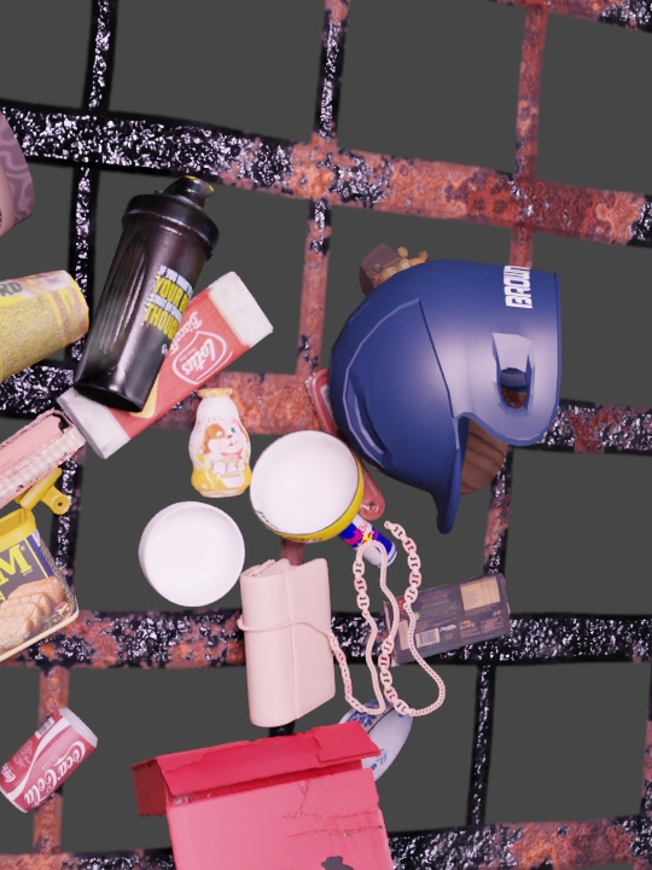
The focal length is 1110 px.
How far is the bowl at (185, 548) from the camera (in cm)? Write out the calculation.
Opposite edges: (138, 554), (245, 554)
Physical span ≈ 10.9 cm
Apparent span = 245 − 138 = 107 px
Distance = focal length × physical span / apparent span = 1110 × 10.9 / 107 = 113.1 cm
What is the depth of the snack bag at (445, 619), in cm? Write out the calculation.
Opposite edges: (396, 640), (508, 608)
Physical span ≈ 13.2 cm
Apparent span = √((508 − 396)² + (640 − 608)²) = 116 px
Distance = focal length × physical span / apparent span = 1110 × 13.2 / 116 = 126.3 cm
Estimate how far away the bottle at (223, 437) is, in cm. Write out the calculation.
Opposite edges: (218, 388), (221, 498)
Physical span ≈ 11.2 cm
Apparent span = √((221 − 218)² + (498 − 388)²) = 110 px
Distance = focal length × physical span / apparent span = 1110 × 11.2 / 110 = 113.0 cm
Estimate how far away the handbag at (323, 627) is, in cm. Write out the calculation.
Opposite edges: (248, 684), (445, 683)
Physical span ≈ 19.7 cm
Apparent span = √((445 − 248)² + (684 − 683)²) = 197 px
Distance = focal length × physical span / apparent span = 1110 × 19.7 / 197 = 111.0 cm
